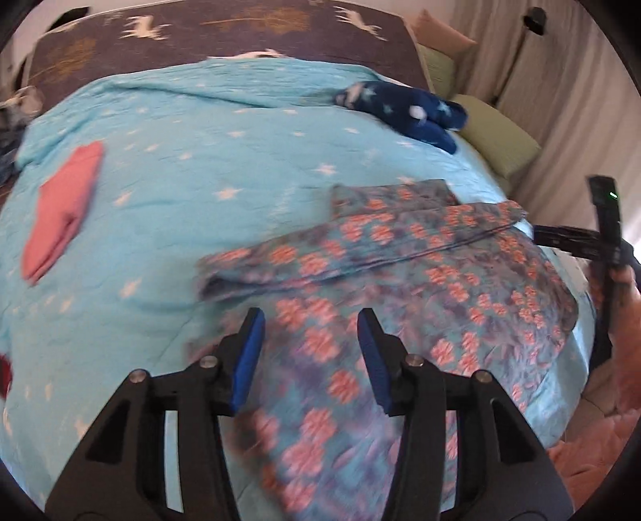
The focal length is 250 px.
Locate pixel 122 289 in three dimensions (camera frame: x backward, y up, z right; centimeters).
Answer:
(-15.8, -3.0, -15.5)

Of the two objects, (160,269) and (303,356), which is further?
(160,269)

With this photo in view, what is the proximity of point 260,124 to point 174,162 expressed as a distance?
157 millimetres

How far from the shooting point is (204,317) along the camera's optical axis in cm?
15.5

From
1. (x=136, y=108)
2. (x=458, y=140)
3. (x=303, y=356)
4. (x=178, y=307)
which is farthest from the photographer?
(x=458, y=140)

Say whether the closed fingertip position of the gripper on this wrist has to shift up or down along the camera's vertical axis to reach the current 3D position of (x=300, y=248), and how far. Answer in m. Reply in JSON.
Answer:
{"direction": "up", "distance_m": 0.039}

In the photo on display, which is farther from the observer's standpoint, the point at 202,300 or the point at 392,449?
the point at 202,300

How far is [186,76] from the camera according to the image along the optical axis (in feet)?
1.718

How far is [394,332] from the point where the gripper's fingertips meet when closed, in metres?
0.066

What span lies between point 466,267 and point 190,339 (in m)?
0.248

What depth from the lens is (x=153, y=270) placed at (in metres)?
0.173

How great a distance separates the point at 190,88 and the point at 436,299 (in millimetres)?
740

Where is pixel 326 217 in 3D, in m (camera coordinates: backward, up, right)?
(-0.232, 0.034, 0.016)

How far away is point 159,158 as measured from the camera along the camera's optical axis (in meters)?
0.273

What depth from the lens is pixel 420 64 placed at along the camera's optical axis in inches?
32.53

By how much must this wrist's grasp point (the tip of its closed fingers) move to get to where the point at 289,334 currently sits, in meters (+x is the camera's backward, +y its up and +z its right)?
(-0.011, -0.014, -0.012)

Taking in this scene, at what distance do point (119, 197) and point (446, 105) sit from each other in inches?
23.33

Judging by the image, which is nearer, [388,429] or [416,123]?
[388,429]

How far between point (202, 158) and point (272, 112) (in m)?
0.194

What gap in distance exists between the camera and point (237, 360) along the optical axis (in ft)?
0.254

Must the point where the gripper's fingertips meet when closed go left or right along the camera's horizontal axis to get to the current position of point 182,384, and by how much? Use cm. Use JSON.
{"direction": "left", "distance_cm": 4.0}

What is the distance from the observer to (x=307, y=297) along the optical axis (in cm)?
16.1

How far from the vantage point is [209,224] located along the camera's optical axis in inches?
8.20

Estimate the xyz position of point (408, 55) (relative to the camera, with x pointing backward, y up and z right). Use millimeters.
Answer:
(-804, 932, 466)

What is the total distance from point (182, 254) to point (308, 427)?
15.9cm

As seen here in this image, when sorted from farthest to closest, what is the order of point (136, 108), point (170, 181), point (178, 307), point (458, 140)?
point (458, 140), point (136, 108), point (170, 181), point (178, 307)

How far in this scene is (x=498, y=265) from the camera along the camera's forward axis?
0.217 metres
